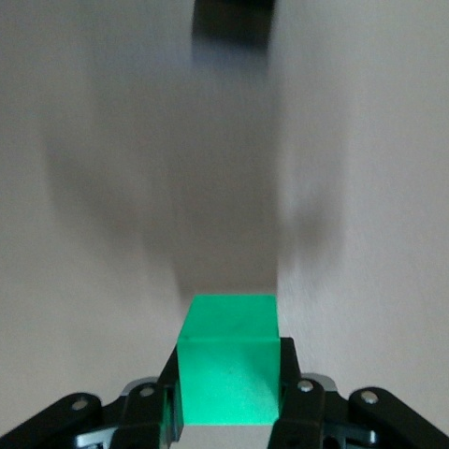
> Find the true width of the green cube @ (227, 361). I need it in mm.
35 mm.
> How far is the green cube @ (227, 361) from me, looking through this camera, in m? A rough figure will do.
0.12 m.
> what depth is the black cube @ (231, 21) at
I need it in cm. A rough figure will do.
16 cm.
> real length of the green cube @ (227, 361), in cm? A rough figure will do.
5 cm.
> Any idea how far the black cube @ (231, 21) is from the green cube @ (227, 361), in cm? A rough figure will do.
14 cm.
